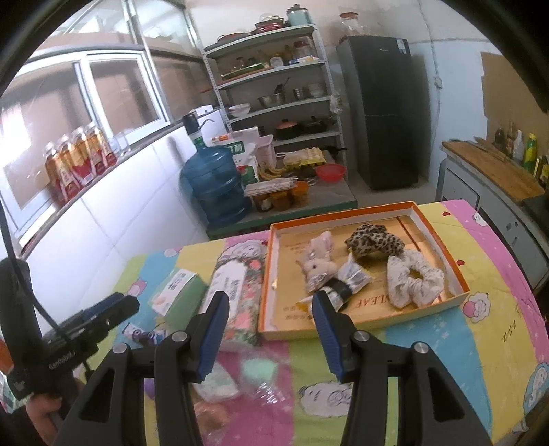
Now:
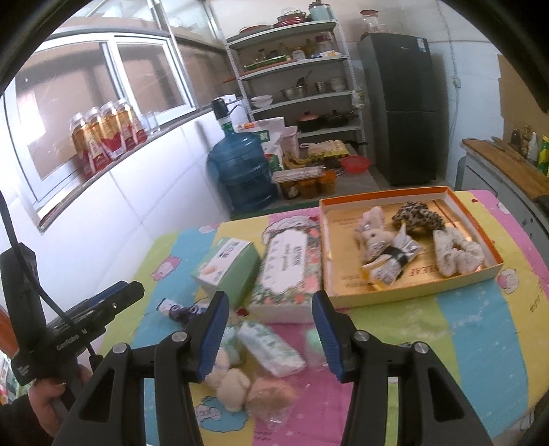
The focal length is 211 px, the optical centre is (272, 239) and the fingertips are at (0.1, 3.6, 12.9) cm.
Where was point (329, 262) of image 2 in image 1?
[273, 291]
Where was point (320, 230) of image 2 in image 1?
[263, 261]
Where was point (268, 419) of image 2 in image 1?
[207, 438]
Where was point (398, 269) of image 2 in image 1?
[339, 303]
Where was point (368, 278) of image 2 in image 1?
[308, 311]
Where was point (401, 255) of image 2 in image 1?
[345, 287]
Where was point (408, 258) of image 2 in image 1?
[352, 291]
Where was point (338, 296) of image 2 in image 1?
[276, 330]
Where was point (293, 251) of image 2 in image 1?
[231, 285]
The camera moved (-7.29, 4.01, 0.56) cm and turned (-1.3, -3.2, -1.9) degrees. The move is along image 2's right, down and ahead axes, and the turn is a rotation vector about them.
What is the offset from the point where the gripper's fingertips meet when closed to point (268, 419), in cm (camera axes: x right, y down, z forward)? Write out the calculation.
In image 1: (207, 438)
Lens distortion: too large to triangulate
Estimated depth: about 16.6 cm
Right of the camera: about -0.4 cm
Down from the camera: about 19.5 cm
From the fingertips = (right, down, depth) - fingertips = (-0.4, 19.5, 16.6) - (0.1, 3.6, 12.9) = (-0.5, 15.9, 3.7) cm
Between the fingers? no
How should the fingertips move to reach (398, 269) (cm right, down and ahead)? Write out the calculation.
In image 1: (339, 303)
Lens distortion: too large to triangulate
Estimated depth: about 24.6 cm
Right of the camera: about 17.0 cm
Down from the camera: about 4.1 cm
From the fingertips = (right, down, depth) - fingertips = (17.0, 4.1, 24.6) - (0.1, 3.6, 12.9) = (16.9, 0.5, 11.7) cm
Between the fingers? no
